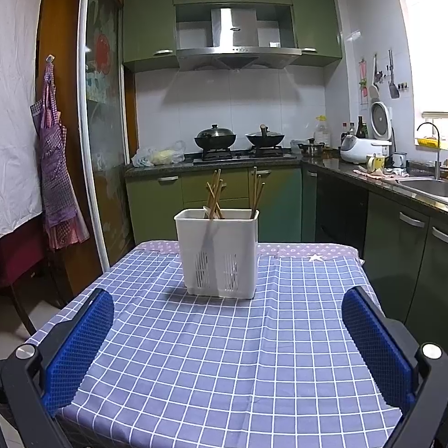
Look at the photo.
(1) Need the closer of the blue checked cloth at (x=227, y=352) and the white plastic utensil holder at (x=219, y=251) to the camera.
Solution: The blue checked cloth
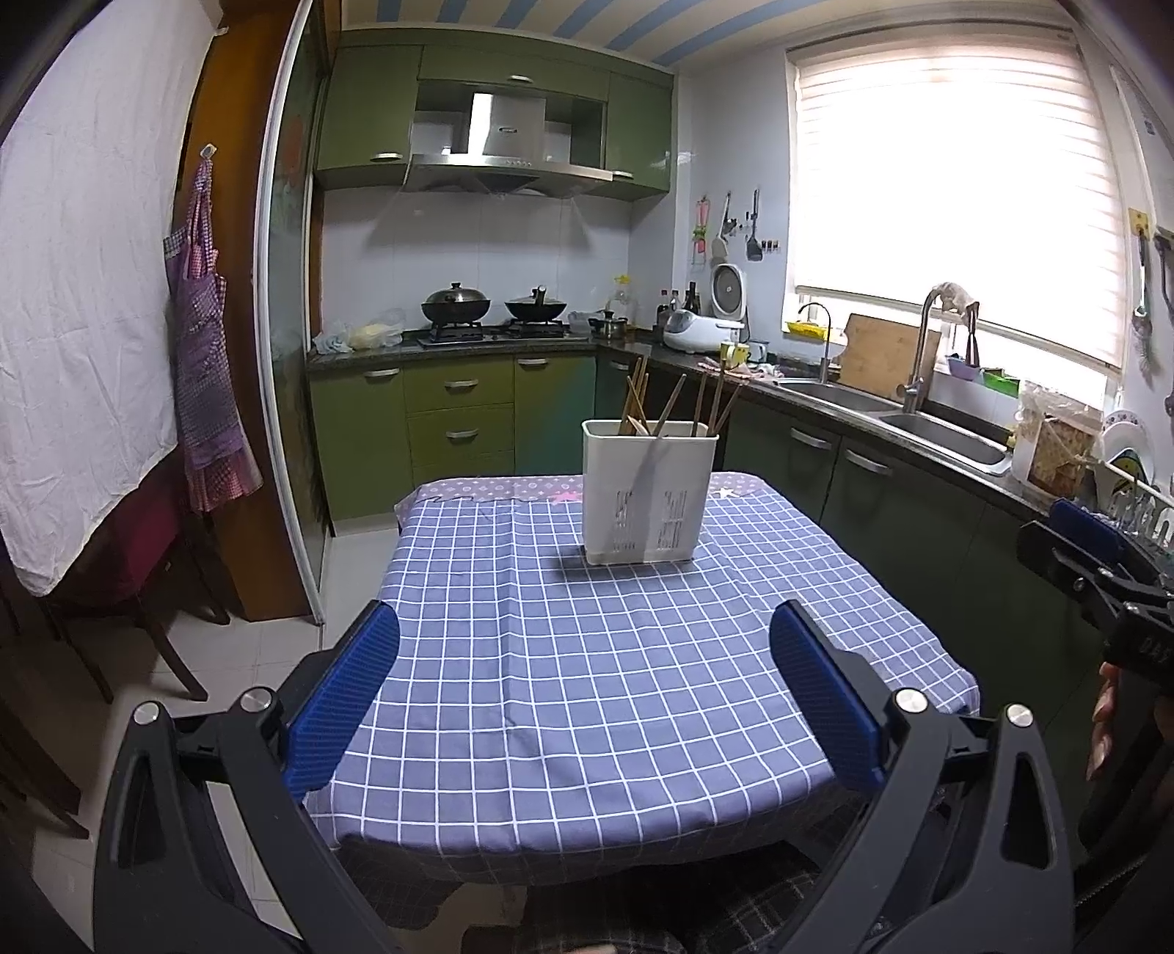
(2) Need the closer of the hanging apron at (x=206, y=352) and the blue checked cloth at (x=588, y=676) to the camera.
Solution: The blue checked cloth
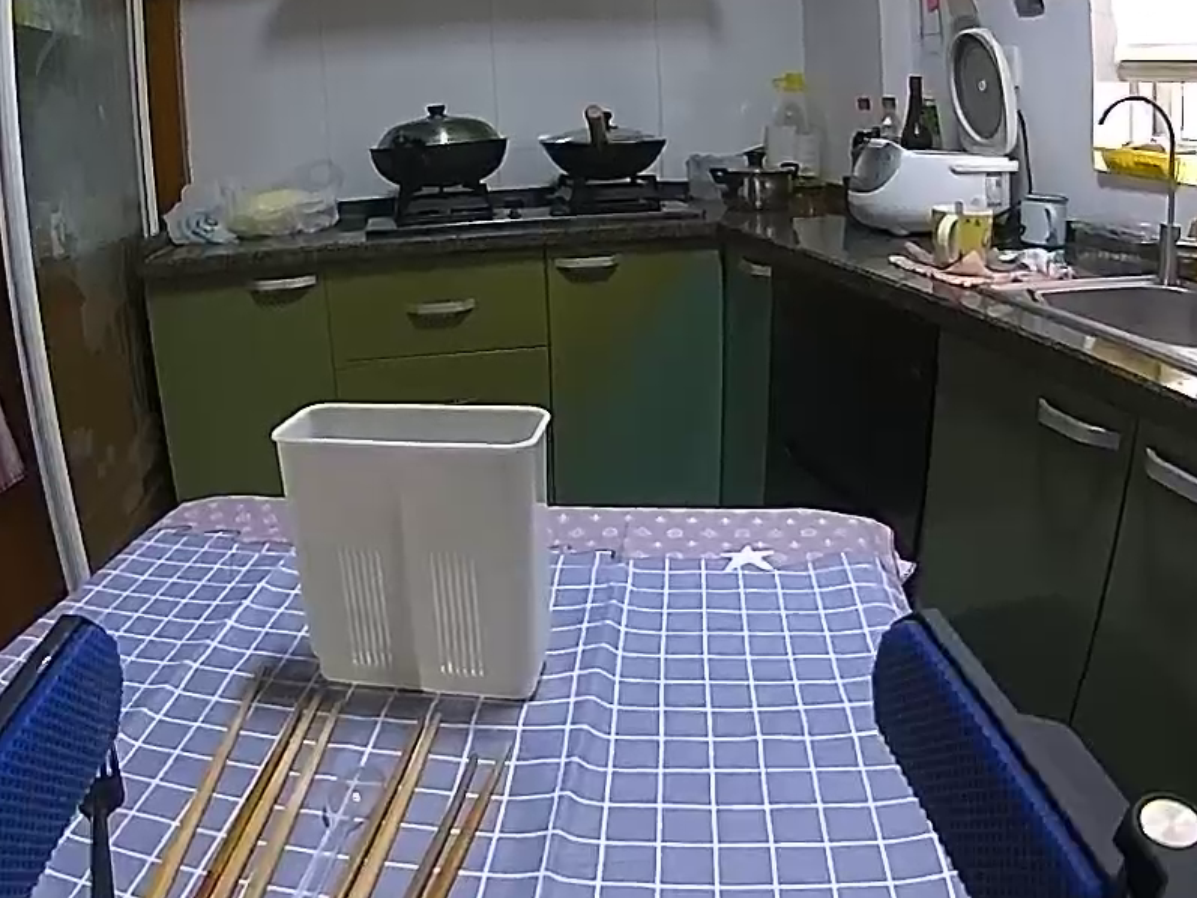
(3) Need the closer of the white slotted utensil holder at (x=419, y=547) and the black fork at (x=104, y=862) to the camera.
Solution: The black fork
